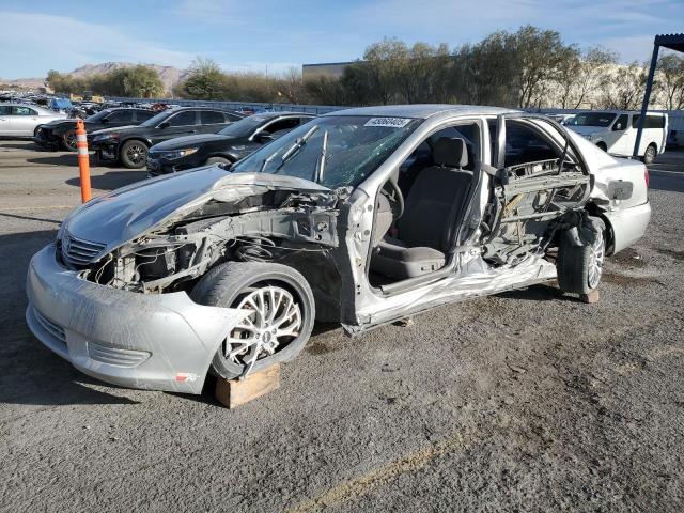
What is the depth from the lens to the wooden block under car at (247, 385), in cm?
310.4
